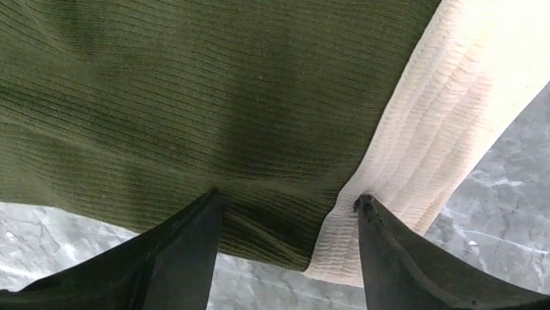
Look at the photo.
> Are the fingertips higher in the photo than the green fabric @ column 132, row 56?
No.
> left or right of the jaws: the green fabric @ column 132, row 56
Left.
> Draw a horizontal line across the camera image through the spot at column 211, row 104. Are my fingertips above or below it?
Below.
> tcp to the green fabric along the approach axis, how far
1.3 centimeters.
